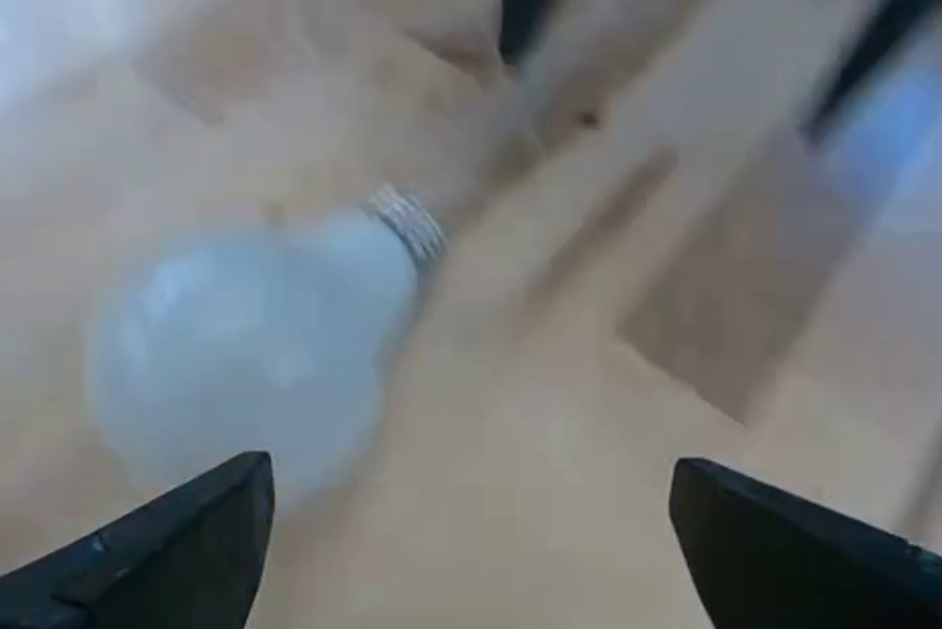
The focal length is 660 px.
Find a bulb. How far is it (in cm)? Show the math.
Pixel: (247, 332)
Edge pixels: (95, 321), (380, 370)
Span in pixels = √((380 − 95)² + (370 − 321)²) = 289 px
True span ≈ 8.2 cm
Distance from the camera = focal length × true span ÷ span in pixels = 660 × 8.2 ÷ 289 = 18.7 cm
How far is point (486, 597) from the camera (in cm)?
15.3
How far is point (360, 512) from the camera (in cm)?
16.2
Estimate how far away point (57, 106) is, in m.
0.23
